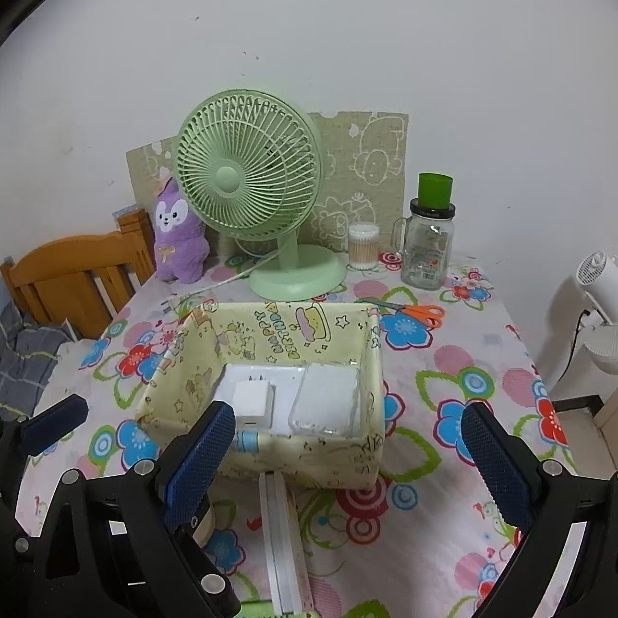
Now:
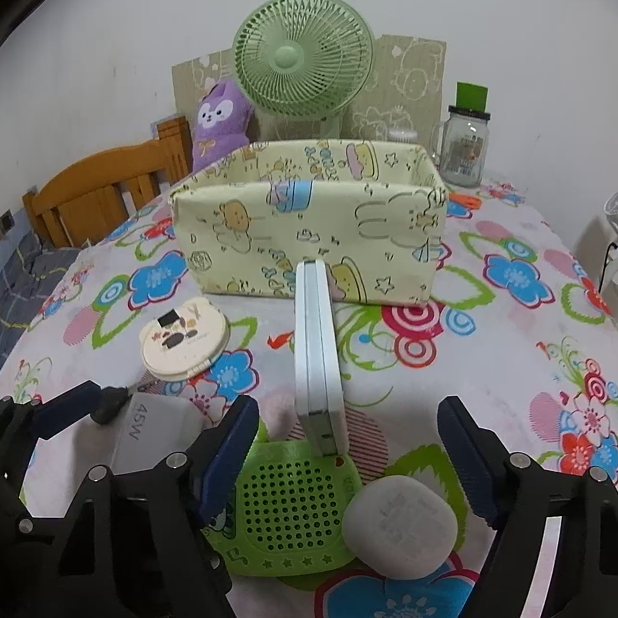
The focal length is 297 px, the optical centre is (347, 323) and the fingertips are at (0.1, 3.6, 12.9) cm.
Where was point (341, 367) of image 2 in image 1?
[305, 548]
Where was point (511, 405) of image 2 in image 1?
[440, 566]
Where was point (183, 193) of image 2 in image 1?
[149, 421]
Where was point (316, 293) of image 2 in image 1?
[276, 508]
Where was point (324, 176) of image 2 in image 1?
[278, 338]
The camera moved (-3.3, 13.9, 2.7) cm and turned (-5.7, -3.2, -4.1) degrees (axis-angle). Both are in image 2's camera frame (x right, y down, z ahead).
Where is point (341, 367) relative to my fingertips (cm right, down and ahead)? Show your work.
Match in image 1: (305, 548)
Lens distortion: too large to triangulate
Depth ≈ 19.1 cm
Right of the camera = (x - centre x) · depth / focal length = (341 - 347) · 19.1 / 297 = -0.4 cm
Down from the camera = (y - centre y) · depth / focal length = (367 - 323) · 19.1 / 297 = 2.8 cm
From the fingertips = (right, down, depth) - fingertips = (-0.4, 2.8, 19.1) - (0.1, 3.6, 12.9) = (-0.5, -0.8, 6.2) cm
Between the fingers? no
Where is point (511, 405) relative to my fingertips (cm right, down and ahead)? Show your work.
Match in image 1: (440, 566)
Lens distortion: too large to triangulate
Depth ≈ 16.6 cm
Right of the camera ≈ 10.6 cm
Down from the camera ≈ 5.3 cm
From the fingertips = (right, down, depth) - fingertips = (10.6, 5.3, 16.6) - (0.1, 3.6, 12.9) = (10.5, 1.7, 3.7) cm
Between the fingers? no
